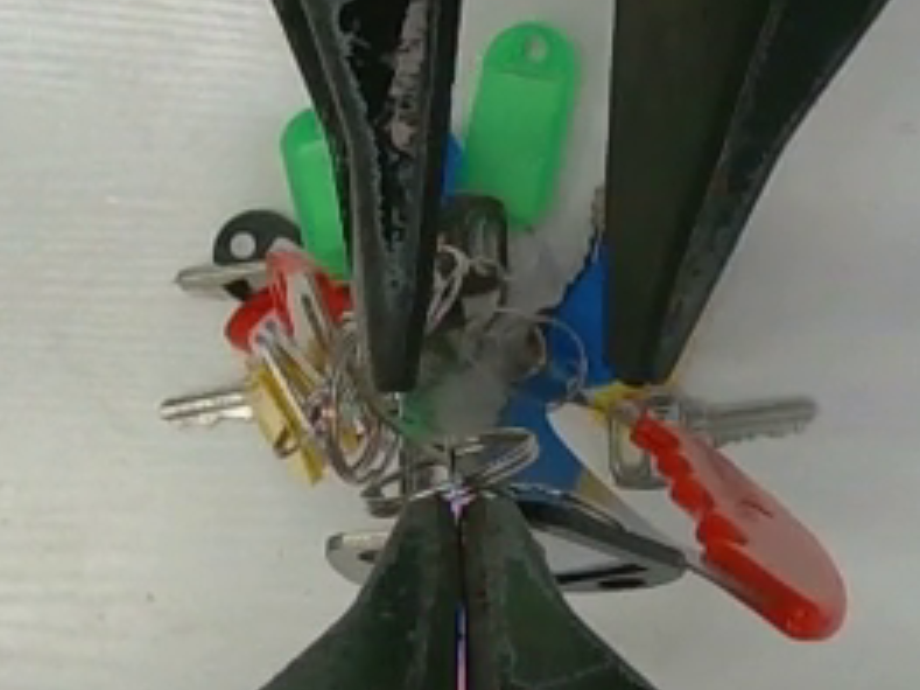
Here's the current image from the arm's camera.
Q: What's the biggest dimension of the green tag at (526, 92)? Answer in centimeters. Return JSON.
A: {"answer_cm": 4.2}
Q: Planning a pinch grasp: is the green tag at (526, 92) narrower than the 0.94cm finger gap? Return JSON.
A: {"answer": false}
